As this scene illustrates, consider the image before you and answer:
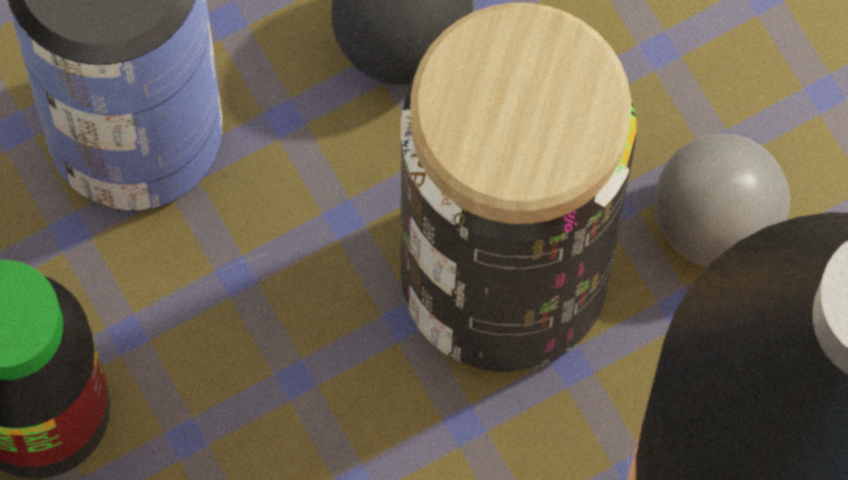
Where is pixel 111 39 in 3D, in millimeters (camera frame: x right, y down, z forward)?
(-83, -53, 960)

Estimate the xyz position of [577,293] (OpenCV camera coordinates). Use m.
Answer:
(0.043, 0.015, 1.011)

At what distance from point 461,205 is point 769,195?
0.479ft

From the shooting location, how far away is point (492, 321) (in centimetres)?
101.7

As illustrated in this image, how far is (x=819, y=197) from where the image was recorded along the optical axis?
3.575ft

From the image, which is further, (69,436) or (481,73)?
(69,436)

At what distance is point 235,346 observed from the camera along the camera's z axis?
1.07 meters

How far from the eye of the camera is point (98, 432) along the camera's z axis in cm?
105.6

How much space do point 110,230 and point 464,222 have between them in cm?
17.5

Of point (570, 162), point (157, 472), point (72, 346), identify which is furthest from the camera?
point (157, 472)

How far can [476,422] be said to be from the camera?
1068 mm

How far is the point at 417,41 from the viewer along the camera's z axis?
3.494 feet

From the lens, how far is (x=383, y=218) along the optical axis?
1087 millimetres

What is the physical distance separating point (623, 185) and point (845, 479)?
179 millimetres

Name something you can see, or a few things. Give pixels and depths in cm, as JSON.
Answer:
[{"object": "jar", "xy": [513, 185], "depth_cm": 92.8}]

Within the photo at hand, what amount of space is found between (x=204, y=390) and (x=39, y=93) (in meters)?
0.11

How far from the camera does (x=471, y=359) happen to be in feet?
3.48

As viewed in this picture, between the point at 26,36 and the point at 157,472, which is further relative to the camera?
the point at 157,472
